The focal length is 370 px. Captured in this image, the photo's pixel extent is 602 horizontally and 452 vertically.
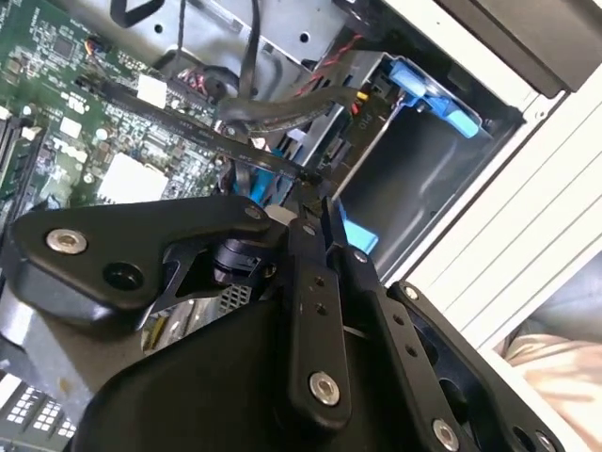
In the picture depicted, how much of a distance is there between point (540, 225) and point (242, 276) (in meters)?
0.381

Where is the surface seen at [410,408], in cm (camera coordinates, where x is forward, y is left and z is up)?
(6.7, -2.0, -3.3)

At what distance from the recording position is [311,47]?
203 mm

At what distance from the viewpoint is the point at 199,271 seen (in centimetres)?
10.3

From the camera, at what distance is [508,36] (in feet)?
0.466

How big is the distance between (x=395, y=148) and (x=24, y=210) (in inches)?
12.07

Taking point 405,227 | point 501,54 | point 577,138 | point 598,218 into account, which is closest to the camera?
point 501,54

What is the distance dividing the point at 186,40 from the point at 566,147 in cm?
34.8

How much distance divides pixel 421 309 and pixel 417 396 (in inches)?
1.69

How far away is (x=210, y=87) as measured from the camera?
280mm

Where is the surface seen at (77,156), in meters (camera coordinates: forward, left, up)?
(0.296, 0.179, 0.055)

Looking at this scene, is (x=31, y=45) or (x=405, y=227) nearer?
(x=405, y=227)

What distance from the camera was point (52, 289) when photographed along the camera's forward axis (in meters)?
0.062

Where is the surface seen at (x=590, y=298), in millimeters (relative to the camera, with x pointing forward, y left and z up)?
(659, -519, -130)

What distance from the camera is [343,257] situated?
122 millimetres

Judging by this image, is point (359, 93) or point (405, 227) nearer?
point (359, 93)

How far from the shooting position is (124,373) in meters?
0.059

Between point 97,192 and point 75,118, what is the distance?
6.1 cm

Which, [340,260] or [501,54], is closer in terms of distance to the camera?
[340,260]

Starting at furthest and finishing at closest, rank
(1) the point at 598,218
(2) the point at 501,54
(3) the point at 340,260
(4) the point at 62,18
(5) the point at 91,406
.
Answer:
(1) the point at 598,218 → (4) the point at 62,18 → (2) the point at 501,54 → (3) the point at 340,260 → (5) the point at 91,406

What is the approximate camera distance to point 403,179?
9.26 inches

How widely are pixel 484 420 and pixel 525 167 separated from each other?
33.5 cm

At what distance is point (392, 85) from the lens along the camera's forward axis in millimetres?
166
